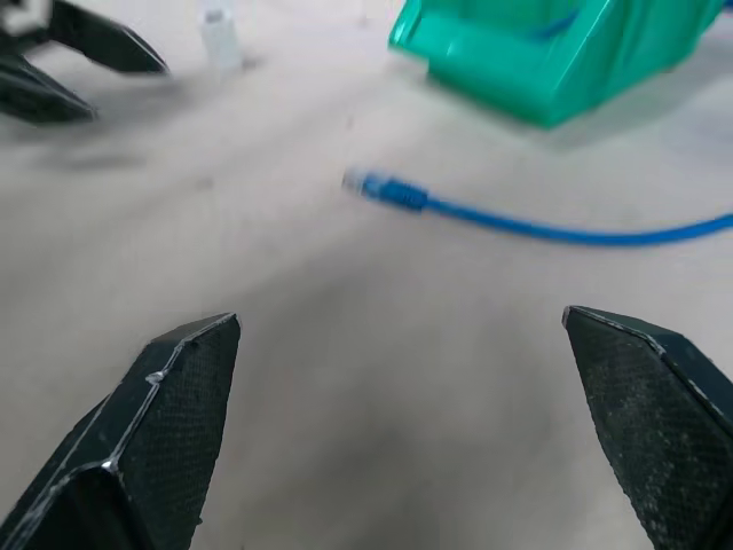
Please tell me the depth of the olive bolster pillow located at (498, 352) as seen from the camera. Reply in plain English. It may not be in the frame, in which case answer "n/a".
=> n/a
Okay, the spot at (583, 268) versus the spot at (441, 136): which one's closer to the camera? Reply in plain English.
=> The spot at (583, 268) is nearer the lens.
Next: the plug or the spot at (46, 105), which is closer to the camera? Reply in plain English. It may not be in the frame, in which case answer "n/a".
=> The plug is in front.
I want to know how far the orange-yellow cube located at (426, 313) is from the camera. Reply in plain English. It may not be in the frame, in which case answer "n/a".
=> n/a
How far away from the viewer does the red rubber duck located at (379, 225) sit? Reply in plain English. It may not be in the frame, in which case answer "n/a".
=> n/a
